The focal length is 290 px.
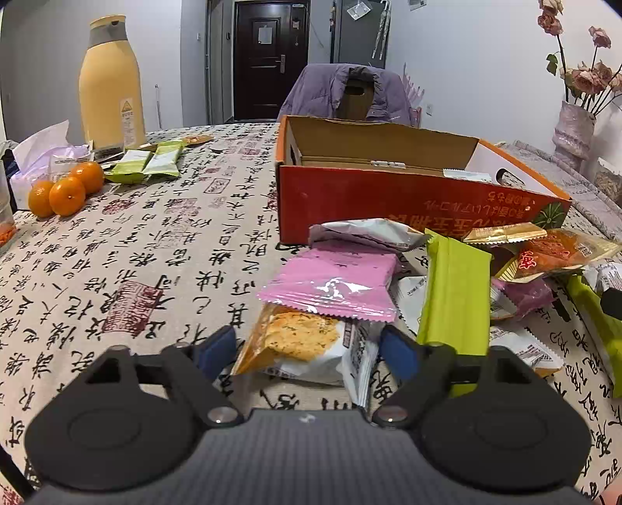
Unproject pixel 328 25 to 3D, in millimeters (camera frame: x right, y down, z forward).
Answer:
(307, -3639, 3439)

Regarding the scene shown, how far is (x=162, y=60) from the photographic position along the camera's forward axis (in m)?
1.936

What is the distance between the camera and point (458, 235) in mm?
246

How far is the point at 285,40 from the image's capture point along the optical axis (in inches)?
140.84

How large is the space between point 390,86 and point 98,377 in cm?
134.3

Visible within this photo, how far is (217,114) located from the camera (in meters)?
3.494

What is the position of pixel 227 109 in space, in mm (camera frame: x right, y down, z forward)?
(-1263, -2316, 3950)

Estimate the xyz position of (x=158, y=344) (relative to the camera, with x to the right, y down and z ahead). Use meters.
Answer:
(-0.090, 0.051, 0.152)

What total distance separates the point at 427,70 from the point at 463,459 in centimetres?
228.1

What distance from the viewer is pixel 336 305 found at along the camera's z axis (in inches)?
5.59

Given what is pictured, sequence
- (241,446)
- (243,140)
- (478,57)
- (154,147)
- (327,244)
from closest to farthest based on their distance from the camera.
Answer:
(241,446), (327,244), (154,147), (243,140), (478,57)

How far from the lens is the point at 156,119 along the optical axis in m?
2.269

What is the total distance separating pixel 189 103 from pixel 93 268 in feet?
9.530

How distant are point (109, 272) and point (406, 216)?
250mm

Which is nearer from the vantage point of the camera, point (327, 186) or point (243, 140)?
point (327, 186)

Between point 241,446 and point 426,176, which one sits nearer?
point 241,446

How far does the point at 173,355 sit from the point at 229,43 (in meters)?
4.845

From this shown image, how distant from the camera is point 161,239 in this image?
24.2 centimetres

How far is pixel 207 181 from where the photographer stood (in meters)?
0.347

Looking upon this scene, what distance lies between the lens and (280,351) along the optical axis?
0.415 feet

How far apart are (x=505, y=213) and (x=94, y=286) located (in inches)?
14.50

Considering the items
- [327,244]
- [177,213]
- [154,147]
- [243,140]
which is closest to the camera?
[327,244]
